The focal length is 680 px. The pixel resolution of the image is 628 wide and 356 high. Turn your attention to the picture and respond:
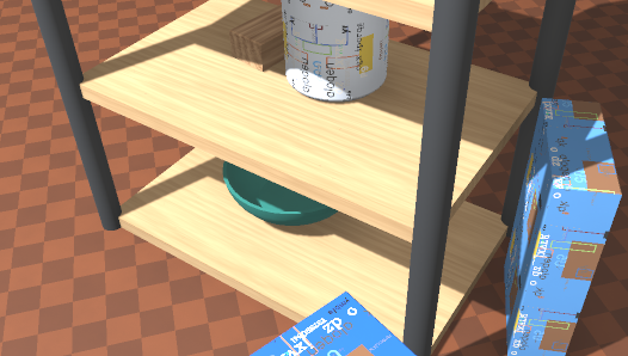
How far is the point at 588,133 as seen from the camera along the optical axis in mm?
411

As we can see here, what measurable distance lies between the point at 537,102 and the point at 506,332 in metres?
0.17

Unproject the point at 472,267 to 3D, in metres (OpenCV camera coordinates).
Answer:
(0.126, 0.070, 0.536)

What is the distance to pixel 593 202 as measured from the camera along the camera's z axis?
37.7 cm

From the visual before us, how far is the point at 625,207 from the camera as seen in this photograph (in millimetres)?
599

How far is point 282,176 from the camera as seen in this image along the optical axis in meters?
0.42

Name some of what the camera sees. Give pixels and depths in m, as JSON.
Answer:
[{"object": "box", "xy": [558, 229], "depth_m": 0.395}]

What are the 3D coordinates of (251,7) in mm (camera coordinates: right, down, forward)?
(-54, -148, 589)

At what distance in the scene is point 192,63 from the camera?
0.52 m

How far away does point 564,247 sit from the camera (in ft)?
1.32

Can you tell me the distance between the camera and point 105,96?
0.49m

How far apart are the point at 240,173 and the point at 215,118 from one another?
0.14m

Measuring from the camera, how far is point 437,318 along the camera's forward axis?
0.50 m
